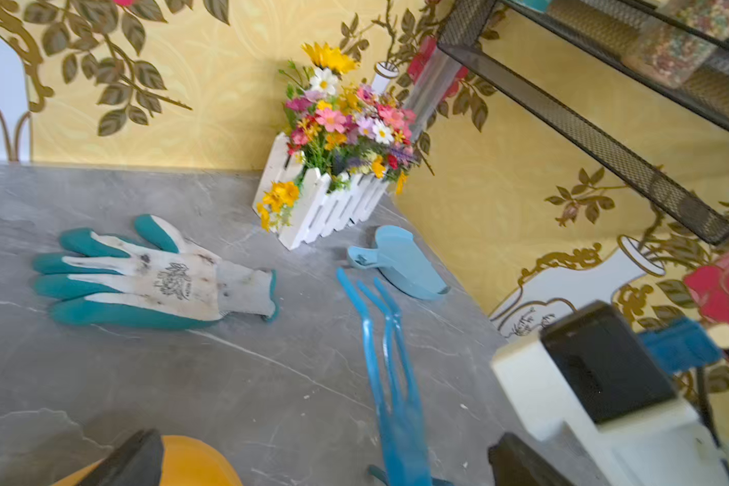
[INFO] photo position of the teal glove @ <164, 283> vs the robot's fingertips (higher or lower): higher
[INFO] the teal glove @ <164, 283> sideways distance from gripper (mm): left 154
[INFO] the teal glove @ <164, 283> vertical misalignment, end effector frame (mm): down 90
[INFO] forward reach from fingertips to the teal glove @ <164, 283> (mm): 233
